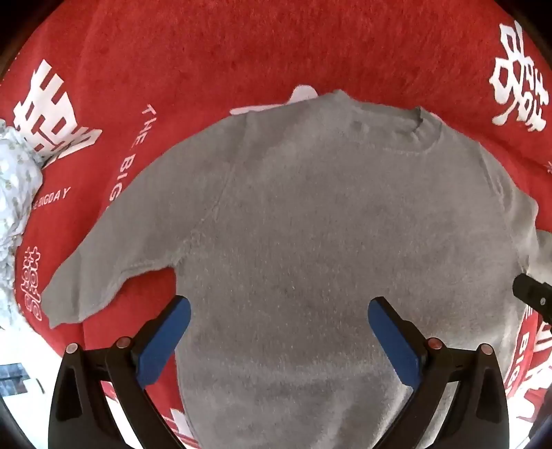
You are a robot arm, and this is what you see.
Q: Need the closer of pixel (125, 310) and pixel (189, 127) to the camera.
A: Looks like pixel (125, 310).
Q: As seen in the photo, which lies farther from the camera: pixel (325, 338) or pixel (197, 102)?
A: It would be pixel (197, 102).
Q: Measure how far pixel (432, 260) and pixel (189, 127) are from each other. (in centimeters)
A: About 31.1 cm apart.
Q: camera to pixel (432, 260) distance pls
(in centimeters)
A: I'd say 14.4 cm.
